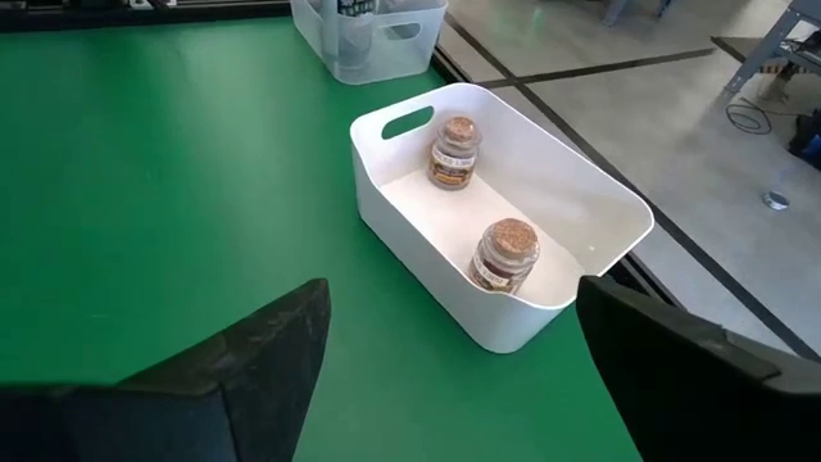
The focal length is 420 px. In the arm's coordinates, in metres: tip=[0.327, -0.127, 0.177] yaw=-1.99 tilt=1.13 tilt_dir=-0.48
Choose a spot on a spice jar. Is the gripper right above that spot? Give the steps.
Spice jar: at (506, 256)
Where the gripper would land: below the image
Gap right in the image ≈ 0.066 m
Gap up in the image ≈ 0.119 m
Image right, in the arm's axes = (cos(yaw), sin(yaw)) = (cos(-1.99), sin(-1.99)) = (-0.407, -0.913)
Image up, in the arm's axes = (-sin(yaw), cos(yaw)) = (0.913, -0.407)
Move = gap right * image right + gap up * image up = 0.066 * (-0.407, -0.913) + 0.119 * (0.913, -0.407) = (0.082, -0.109) m
Goal = tip + move = (0.327, -0.127) + (0.082, -0.109) = (0.409, -0.236) m
Distance to move = sqrt(0.082^2 + (-0.109)^2) = 0.136 m
Lined up (within 0.02 m)? 0.136 >= 0.02, so no
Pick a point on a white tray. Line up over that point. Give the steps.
White tray: at (536, 184)
Where the gripper would land: below the image
Gap right in the image ≈ 0.111 m
Gap up in the image ≈ 0.213 m
Image right, in the arm's axes = (cos(yaw), sin(yaw)) = (cos(-1.99), sin(-1.99)) = (-0.407, -0.913)
Image up, in the arm's axes = (-sin(yaw), cos(yaw)) = (0.913, -0.407)
Move = gap right * image right + gap up * image up = 0.111 * (-0.407, -0.913) + 0.213 * (0.913, -0.407) = (0.149, -0.188) m
Goal = tip + move = (0.327, -0.127) + (0.149, -0.188) = (0.476, -0.315) m
Distance to move = sqrt(0.149^2 + (-0.188)^2) = 0.240 m
Lined up already (within 0.02 m)? 0.240 >= 0.02, so no
